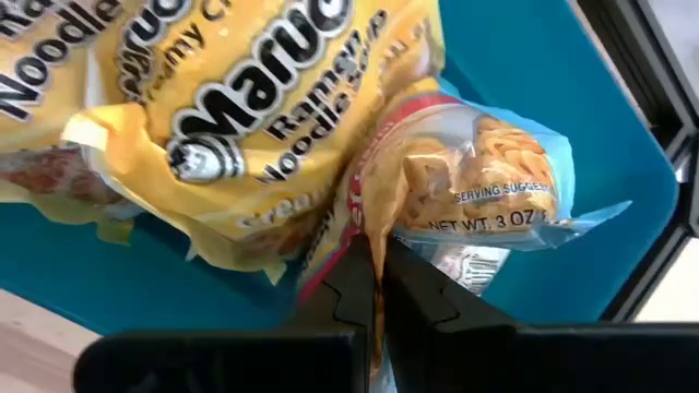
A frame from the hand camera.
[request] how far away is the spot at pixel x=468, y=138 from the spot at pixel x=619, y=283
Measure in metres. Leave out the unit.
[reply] 0.155
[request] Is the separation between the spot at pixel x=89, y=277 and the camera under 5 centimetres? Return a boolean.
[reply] False
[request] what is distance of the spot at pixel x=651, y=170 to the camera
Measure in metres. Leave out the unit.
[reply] 0.167
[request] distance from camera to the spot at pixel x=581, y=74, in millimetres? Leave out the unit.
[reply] 149
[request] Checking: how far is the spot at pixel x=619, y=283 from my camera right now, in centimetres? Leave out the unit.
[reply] 18.5
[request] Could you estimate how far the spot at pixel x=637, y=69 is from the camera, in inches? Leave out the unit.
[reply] 8.8
